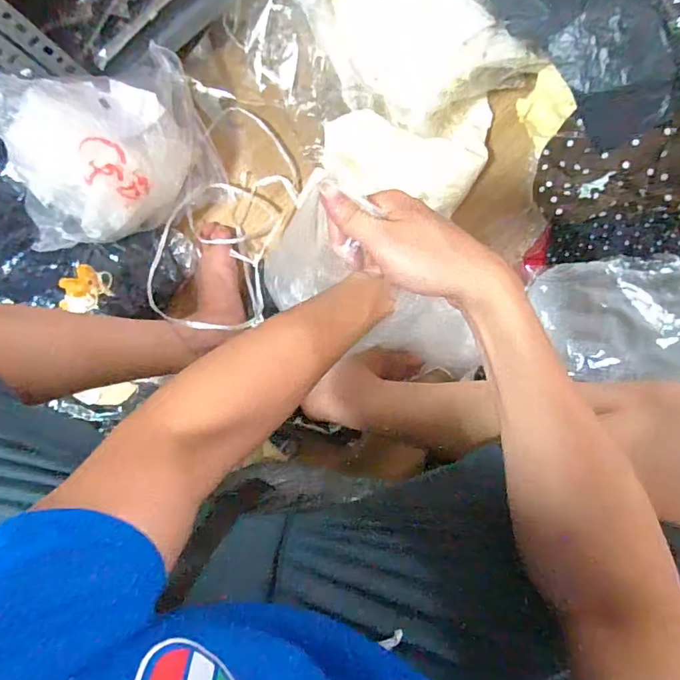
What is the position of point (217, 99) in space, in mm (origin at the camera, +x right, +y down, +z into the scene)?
(-198, -391, 774)

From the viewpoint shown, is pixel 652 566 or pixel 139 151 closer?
pixel 652 566

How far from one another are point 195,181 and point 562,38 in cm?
53.0

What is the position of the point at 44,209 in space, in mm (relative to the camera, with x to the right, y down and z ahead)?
(-366, -162, 596)

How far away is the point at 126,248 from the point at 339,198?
1.563 ft

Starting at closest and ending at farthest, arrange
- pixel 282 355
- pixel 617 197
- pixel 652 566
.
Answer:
pixel 652 566 → pixel 282 355 → pixel 617 197

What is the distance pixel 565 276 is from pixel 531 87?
284 millimetres

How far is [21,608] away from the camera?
201 mm

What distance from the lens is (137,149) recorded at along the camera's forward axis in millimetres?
577

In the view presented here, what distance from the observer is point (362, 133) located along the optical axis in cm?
63.1

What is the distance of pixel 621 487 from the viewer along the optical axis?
27.6 cm

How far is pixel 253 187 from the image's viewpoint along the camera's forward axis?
0.718 meters

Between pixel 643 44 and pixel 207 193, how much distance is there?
1.946 ft

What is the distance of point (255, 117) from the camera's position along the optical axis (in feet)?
2.340

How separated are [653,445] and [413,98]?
1.710ft

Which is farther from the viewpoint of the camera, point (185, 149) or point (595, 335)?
point (185, 149)

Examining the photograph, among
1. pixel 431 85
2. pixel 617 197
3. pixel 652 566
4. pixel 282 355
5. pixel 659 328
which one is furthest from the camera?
pixel 431 85

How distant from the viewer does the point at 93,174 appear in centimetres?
54.3

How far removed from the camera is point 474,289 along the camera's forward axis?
297 mm

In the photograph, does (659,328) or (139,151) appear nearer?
(659,328)

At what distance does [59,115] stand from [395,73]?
0.413 meters

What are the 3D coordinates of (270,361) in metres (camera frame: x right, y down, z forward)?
(-0.050, 0.015, 0.344)

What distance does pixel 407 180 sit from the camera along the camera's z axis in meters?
0.622
